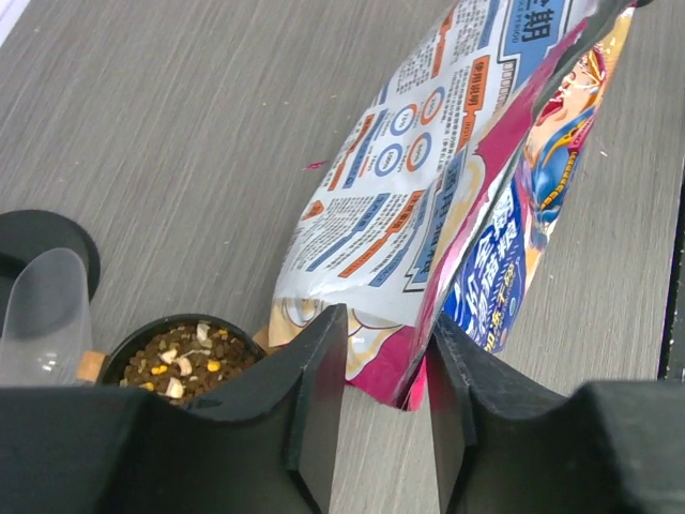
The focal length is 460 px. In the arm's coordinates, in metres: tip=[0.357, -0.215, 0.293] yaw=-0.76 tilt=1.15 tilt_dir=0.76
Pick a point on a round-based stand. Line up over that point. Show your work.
Round-based stand: pixel (24, 232)
Where the gripper would land: (351, 361)
Offset right in the picture ≈ -0.279 m
Offset up in the picture ≈ 0.100 m
Picture right, in the arm's axes = (cos(yaw), sin(yaw)) = (cos(-0.76), sin(-0.76)) = (0.725, -0.689)
Picture up, in the arm's axes = (-sin(yaw), cos(yaw)) = (0.689, 0.725)
Move = offset right × picture right + offset up × picture up = -0.279 × (0.725, -0.689) + 0.100 × (0.689, 0.725) = (-0.133, 0.265) m
Target = tip + move = (0.357, -0.215) + (-0.133, 0.265) = (0.224, 0.050) m
Distance to move = √((-0.133)² + 0.265²) = 0.297 m
Lined up before the move (within 0.02 m)? 0.297 ≥ 0.02, so no
